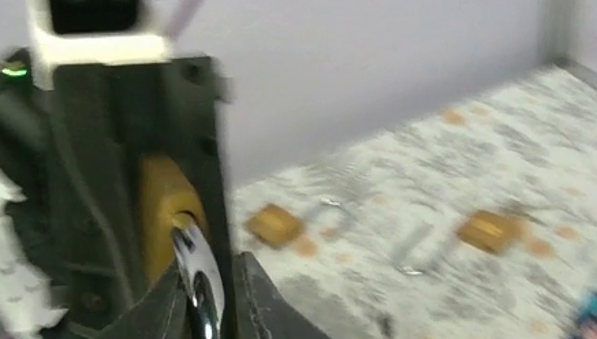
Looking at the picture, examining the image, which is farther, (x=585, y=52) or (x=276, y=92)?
(x=585, y=52)

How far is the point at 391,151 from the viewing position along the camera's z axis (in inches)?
33.93

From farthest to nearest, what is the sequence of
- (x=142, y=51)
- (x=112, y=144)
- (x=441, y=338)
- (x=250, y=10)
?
(x=250, y=10) > (x=441, y=338) > (x=142, y=51) > (x=112, y=144)

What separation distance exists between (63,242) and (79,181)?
0.098 feet

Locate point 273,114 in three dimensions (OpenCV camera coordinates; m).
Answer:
(-0.039, -0.081, 0.881)

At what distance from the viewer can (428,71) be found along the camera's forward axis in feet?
3.06

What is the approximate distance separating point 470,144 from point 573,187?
0.468ft

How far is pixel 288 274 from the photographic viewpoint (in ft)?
2.38

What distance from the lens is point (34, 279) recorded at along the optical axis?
0.50 meters

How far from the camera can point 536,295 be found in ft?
2.12

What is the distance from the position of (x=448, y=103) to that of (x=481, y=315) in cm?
42.3

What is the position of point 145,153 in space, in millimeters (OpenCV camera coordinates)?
(-56, -6, 210)

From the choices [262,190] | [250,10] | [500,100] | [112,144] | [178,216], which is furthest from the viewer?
[500,100]

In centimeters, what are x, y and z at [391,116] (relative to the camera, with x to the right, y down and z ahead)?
(14.1, -8.2, 95.7)

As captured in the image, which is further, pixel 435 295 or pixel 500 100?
pixel 500 100

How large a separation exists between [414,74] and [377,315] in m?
0.41

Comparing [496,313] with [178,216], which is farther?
[496,313]

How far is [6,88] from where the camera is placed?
0.27 meters

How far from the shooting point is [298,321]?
0.10 m

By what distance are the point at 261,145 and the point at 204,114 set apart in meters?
0.69

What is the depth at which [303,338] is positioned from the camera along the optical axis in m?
0.09

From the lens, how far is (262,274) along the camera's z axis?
120 millimetres

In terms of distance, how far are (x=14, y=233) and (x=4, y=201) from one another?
2.0 centimetres
